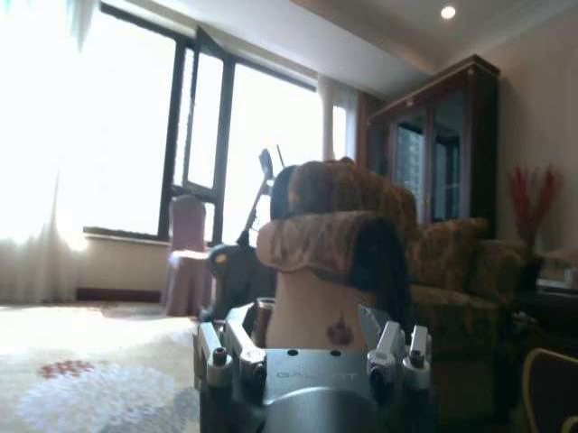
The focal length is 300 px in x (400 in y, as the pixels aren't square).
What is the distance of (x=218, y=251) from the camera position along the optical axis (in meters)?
2.515

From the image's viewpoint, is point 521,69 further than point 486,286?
Yes

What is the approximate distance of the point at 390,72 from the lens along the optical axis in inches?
137.28

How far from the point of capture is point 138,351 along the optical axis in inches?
65.75

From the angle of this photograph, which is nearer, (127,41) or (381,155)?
(127,41)

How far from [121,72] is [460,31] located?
3.582 meters

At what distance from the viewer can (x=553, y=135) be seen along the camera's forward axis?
7.995ft

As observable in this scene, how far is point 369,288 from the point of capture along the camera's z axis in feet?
3.458

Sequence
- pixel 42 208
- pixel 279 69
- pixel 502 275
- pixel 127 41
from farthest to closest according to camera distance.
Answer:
1. pixel 279 69
2. pixel 127 41
3. pixel 42 208
4. pixel 502 275

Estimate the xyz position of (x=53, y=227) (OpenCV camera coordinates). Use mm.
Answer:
(-2125, 54, 2593)

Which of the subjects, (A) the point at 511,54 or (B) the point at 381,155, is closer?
(A) the point at 511,54

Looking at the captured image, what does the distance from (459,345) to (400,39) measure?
291.7 cm

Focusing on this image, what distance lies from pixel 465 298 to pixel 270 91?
3.244 meters

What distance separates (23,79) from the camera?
2578 millimetres

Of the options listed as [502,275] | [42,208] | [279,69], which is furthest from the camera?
[279,69]

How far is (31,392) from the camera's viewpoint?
1.172 m

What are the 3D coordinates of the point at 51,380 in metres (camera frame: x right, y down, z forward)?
(-1.050, 0.524, 1.269)

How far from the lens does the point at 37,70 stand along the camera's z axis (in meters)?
2.625

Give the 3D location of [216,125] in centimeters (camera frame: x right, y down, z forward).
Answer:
(-91.5, -84.3, 350.5)

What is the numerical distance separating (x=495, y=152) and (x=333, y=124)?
199.4 centimetres

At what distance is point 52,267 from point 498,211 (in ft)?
13.345

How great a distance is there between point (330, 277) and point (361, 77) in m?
3.017

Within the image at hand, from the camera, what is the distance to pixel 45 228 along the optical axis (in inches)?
100.48
